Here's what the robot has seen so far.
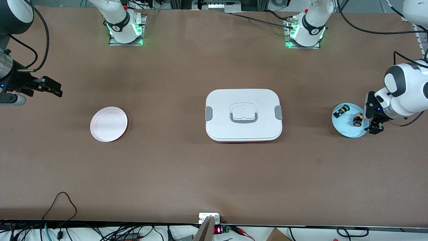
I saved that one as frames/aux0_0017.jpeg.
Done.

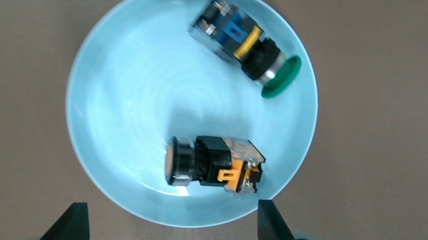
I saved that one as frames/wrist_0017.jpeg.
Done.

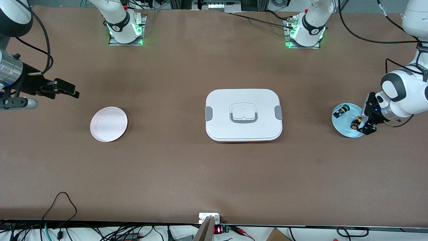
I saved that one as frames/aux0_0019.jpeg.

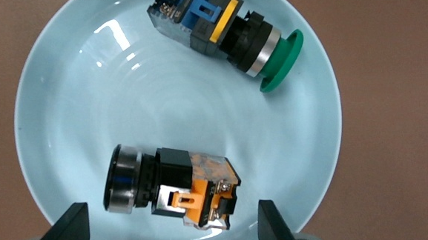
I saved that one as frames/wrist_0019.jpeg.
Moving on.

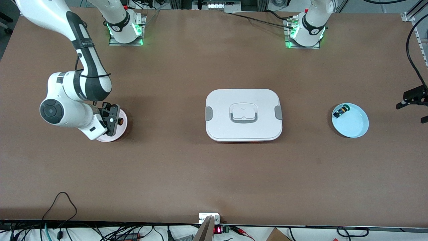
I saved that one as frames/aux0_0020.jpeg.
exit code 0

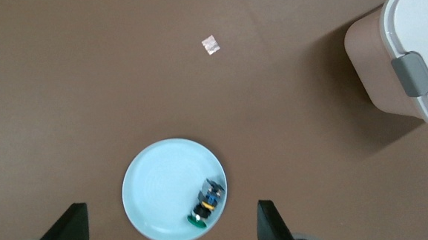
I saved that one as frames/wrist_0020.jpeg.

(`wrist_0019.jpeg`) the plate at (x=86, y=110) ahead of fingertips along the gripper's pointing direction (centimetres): 2
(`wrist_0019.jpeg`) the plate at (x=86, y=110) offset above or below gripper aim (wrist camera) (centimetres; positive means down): -5
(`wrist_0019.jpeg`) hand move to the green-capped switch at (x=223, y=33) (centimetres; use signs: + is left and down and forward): -3, -10, -1
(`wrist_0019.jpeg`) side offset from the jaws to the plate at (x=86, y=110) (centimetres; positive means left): +6
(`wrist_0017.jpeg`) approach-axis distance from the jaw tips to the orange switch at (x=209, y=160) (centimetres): 3
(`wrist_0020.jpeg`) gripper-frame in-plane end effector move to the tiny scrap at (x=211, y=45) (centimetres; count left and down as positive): -4, -13
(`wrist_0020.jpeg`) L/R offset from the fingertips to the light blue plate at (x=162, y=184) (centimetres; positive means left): +5
